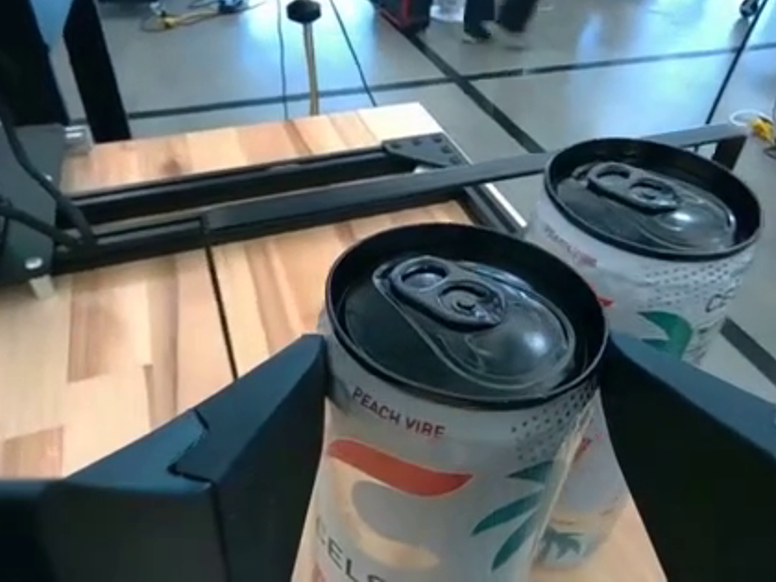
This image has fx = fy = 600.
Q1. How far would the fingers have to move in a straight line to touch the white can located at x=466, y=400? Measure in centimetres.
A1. 1.6 cm

